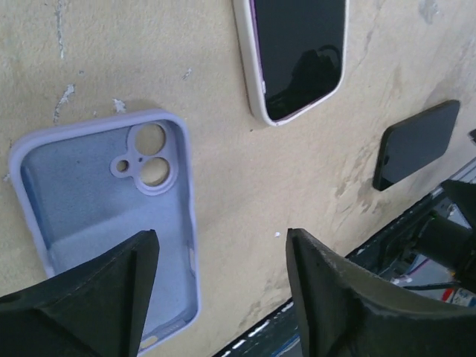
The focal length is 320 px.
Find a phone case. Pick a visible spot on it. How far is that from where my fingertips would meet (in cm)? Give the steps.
Where the fingertips would meet: pixel (223, 235), depth ≈ 14.8 cm
Phone case: pixel (89, 202), depth ≈ 15.1 cm
Ahead = object depth - fingertip depth = 15.1 - 14.8 = 0.3 cm
Right of the fingertips ≈ -6.4 cm
Down from the fingertips ≈ -1.5 cm
Total distance = √(ahead² + right² + down²) = √(0.3² + (-6.4)² + (-1.5)²) = 6.6 cm
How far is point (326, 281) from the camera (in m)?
0.09
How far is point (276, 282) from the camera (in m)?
0.29
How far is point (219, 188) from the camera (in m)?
0.20
